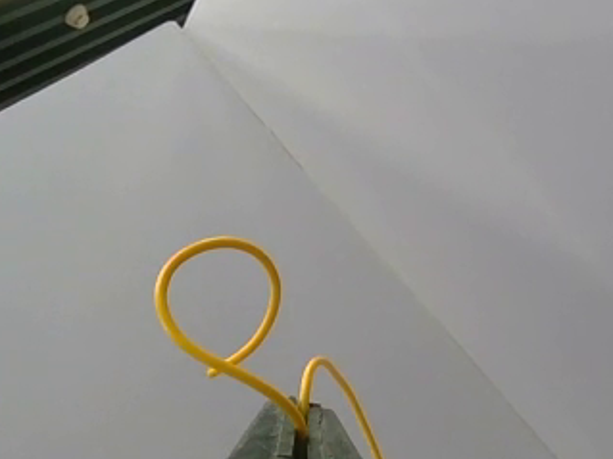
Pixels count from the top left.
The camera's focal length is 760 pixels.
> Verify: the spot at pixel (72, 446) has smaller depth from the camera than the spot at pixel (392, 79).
Yes.
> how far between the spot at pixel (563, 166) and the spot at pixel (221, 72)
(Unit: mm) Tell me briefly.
Looks like 445 millimeters.
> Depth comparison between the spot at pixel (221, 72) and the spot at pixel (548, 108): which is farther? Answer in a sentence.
The spot at pixel (221, 72) lies farther out.
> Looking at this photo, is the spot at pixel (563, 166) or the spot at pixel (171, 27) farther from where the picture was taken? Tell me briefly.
Looks like the spot at pixel (171, 27).
